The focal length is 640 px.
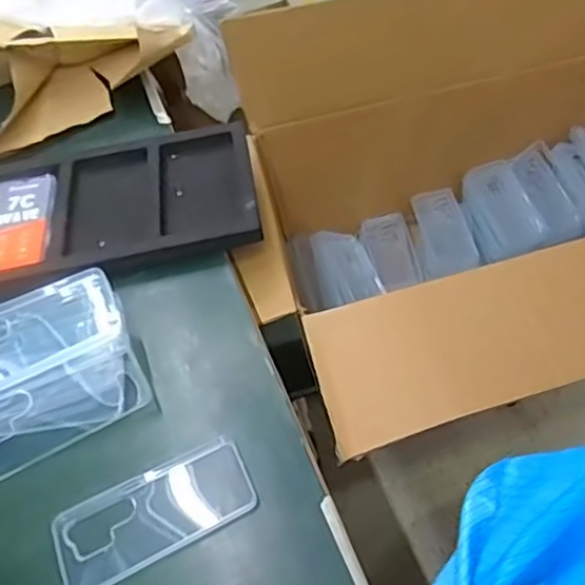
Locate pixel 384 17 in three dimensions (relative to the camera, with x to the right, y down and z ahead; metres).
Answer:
(0.161, -0.484, 1.093)

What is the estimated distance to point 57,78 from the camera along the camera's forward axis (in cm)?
106.2

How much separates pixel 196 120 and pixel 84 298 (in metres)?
0.75

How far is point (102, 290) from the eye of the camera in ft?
2.46

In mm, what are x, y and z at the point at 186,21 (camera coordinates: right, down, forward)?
(-170, -445, 1071)

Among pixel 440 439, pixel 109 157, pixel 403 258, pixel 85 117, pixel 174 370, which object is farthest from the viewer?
pixel 440 439

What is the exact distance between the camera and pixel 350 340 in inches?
31.60

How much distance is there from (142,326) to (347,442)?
266 millimetres

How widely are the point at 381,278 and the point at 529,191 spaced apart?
32.6 centimetres

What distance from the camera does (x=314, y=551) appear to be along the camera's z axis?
0.60 metres

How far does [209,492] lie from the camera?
0.65 m

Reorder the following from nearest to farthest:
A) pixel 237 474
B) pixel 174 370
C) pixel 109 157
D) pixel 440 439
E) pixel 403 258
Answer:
pixel 237 474, pixel 174 370, pixel 109 157, pixel 403 258, pixel 440 439

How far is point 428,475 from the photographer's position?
136.9 centimetres

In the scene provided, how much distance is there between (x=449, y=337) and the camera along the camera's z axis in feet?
2.69

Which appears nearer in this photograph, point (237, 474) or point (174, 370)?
point (237, 474)

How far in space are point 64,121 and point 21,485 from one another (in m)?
0.56

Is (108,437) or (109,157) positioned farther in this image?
(109,157)

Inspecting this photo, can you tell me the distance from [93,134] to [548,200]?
2.532 feet

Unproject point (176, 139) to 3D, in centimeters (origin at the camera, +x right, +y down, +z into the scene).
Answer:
(-15.8, -21.6, 93.0)

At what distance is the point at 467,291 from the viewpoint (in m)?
0.85

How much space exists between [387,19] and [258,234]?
0.53 metres

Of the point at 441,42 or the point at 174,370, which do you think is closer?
the point at 174,370

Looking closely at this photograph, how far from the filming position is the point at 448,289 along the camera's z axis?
840 mm
